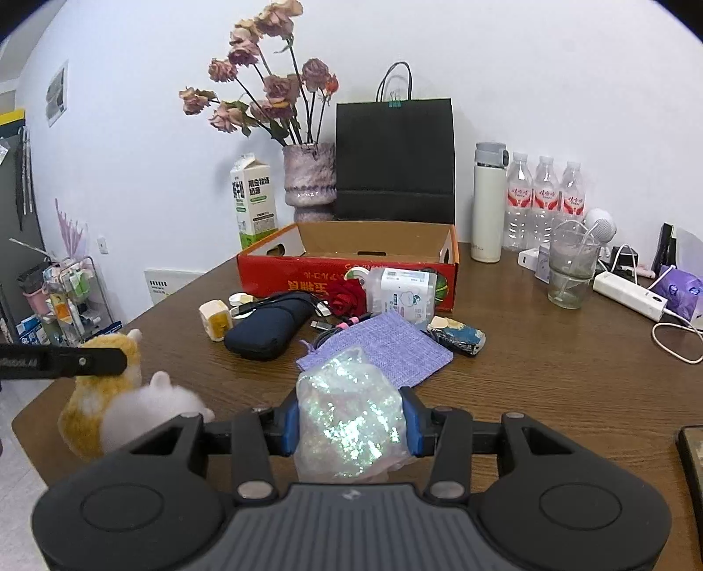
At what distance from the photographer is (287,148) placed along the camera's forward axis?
0.653 meters

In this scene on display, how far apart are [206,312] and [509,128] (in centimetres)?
69.1

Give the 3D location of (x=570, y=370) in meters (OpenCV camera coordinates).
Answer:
(0.241, 0.059, 0.302)

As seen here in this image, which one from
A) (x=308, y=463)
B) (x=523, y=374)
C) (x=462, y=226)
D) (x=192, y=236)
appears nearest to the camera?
(x=308, y=463)

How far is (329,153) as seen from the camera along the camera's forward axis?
26.00 inches

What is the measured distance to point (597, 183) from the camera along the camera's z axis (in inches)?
21.22

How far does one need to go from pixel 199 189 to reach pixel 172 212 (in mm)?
180

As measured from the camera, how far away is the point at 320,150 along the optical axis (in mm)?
644

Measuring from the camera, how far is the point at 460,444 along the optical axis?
2.92 inches

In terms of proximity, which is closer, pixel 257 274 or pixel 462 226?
pixel 257 274

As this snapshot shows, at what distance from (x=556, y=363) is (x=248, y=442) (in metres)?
0.350

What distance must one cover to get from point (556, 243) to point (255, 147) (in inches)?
31.11

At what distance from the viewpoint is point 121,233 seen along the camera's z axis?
117.6cm

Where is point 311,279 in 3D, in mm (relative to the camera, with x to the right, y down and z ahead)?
(-59, -53, 459)

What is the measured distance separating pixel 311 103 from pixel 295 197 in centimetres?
22.4

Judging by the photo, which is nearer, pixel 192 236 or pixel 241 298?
pixel 241 298

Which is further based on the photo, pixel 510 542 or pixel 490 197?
pixel 490 197

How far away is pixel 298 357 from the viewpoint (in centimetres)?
35.8

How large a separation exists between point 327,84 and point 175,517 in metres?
0.632

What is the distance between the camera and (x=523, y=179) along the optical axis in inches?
23.04

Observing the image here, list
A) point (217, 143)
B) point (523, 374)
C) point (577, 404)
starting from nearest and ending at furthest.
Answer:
point (577, 404) → point (523, 374) → point (217, 143)

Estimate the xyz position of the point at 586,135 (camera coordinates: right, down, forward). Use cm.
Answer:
(51.5, -40.1, 49.8)

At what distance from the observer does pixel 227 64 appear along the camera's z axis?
1.669 ft
